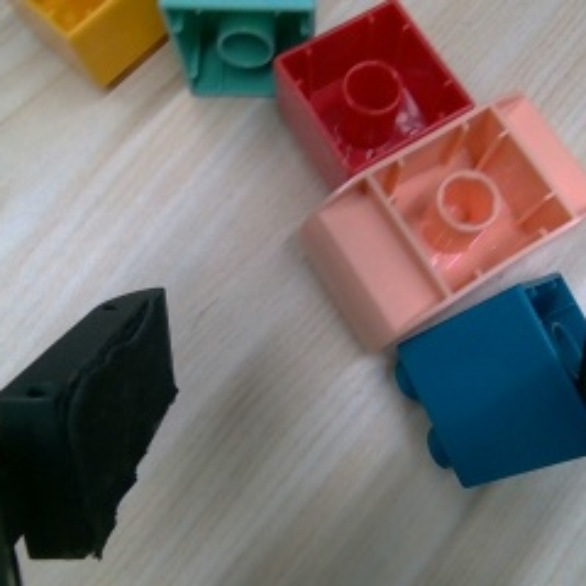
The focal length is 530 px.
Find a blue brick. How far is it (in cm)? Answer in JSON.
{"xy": [496, 382], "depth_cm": 9.9}
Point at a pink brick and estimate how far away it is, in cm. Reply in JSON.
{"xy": [452, 213], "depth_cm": 11.6}
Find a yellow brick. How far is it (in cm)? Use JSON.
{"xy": [98, 32], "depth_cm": 11.8}
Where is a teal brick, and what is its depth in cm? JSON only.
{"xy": [240, 40], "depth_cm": 12.0}
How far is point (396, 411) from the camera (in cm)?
12.1
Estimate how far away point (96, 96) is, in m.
0.135
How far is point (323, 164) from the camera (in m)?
0.123
